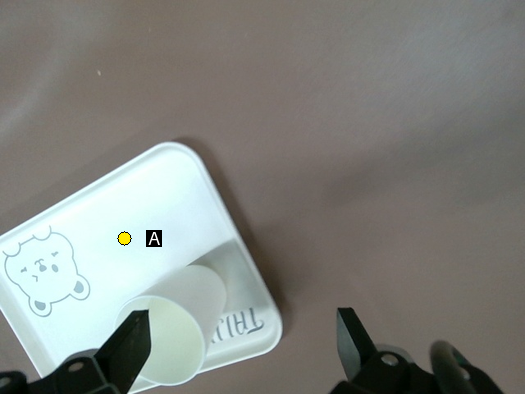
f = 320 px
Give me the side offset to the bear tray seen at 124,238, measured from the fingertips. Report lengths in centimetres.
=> Left 12.7 cm.
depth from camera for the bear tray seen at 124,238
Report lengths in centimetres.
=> About 31.4 cm.
